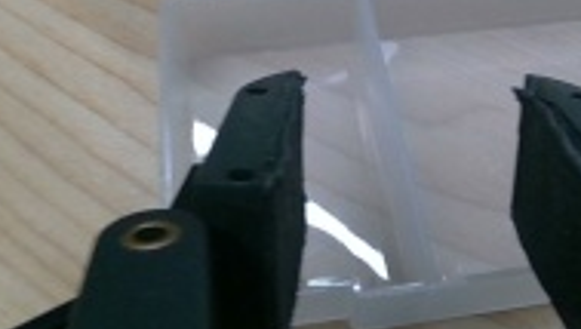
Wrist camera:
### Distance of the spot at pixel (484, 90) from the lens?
15.0 centimeters.

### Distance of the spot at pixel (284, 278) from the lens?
8.2 centimeters.

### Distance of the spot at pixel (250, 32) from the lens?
16.1 centimeters.

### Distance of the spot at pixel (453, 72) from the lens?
15.3 centimeters.

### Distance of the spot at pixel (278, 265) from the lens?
8.0 centimeters.

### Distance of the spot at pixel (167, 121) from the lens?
14.9 centimeters.

